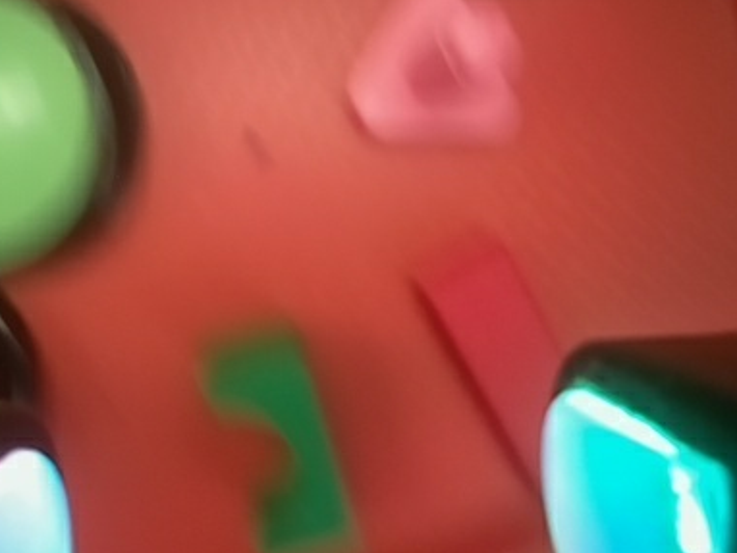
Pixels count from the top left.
- Range to the spot at pixel (155, 155)? Report lengths in cm. Just the number.
= 19.2
- How far is the spot at pixel (556, 103) from where the picture was taken? Report lengths in cm. Just the number.
= 20.8
- How far away does the spot at pixel (637, 224) sit from the point where this was shot? Report lengths in cm. Just the number.
= 21.9
- I need to know if the spot at pixel (398, 313) is closer than 10 cm to the camera. Return a boolean.
= false
